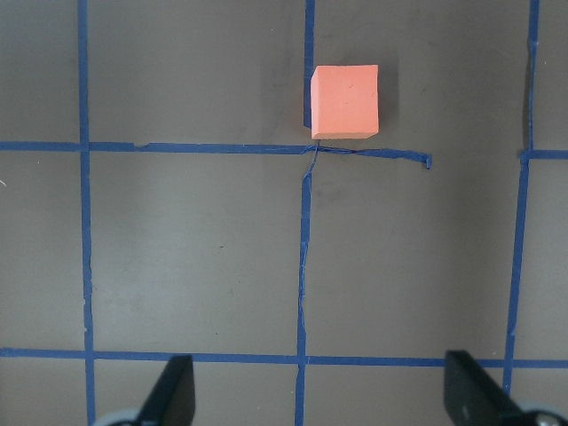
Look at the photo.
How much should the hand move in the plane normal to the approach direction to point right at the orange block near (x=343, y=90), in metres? It's 0.040 metres to the right and 0.149 metres up in the gripper's frame.
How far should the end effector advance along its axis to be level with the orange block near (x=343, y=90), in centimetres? I'd say 24.1 centimetres.
